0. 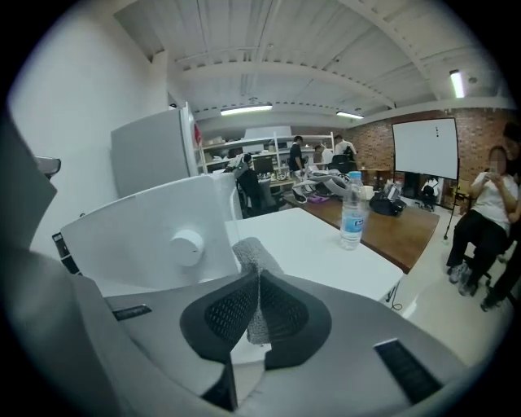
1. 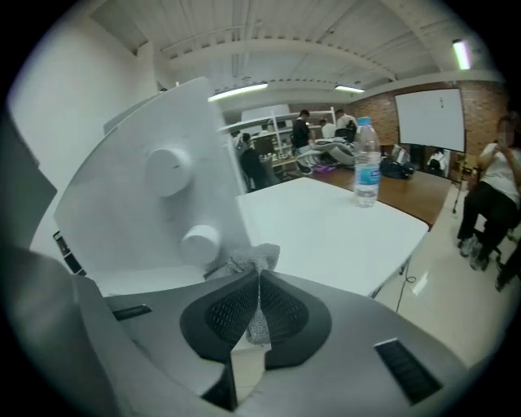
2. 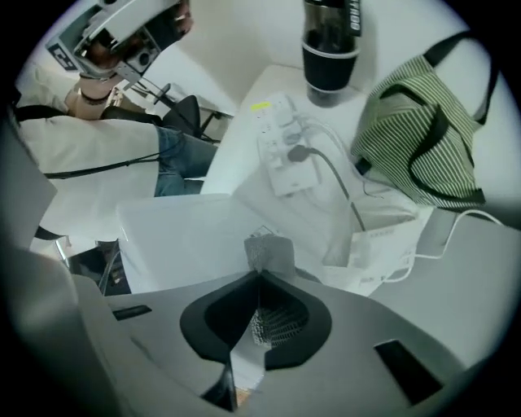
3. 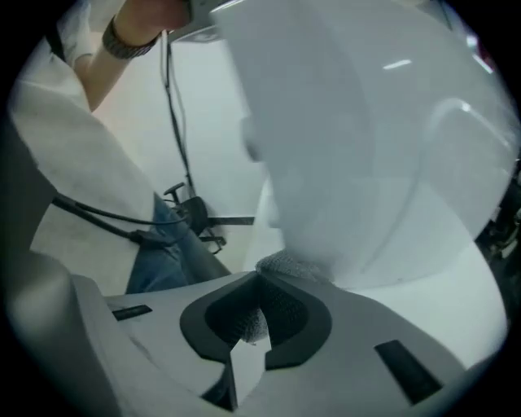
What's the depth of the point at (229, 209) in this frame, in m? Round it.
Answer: 1.7 meters
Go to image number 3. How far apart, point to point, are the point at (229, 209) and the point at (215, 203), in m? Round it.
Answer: 0.2 meters
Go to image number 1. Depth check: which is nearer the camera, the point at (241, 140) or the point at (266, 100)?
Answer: The point at (241, 140)
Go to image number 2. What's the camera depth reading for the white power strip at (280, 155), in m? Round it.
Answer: 0.2 meters
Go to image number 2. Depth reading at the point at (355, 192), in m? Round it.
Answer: 0.2 meters
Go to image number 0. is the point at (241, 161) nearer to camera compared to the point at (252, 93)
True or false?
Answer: True
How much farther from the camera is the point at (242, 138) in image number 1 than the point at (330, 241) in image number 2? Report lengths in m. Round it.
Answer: 1.5 meters
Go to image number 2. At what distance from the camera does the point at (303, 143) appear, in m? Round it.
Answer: 0.2 meters
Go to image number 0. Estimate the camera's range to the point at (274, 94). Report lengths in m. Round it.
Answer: 3.3 meters
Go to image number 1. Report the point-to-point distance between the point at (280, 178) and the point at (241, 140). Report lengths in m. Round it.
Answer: 1.0 meters
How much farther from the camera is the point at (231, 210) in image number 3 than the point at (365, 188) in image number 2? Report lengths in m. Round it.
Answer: 1.5 meters
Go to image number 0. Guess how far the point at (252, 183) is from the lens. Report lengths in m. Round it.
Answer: 2.1 meters
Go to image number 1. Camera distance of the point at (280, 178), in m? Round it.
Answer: 2.2 meters
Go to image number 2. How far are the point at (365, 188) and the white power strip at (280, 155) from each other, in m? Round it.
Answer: 0.2 meters
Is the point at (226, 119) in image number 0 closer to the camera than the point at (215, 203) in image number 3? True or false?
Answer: False
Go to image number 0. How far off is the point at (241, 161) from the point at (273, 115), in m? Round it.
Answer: 4.1 meters
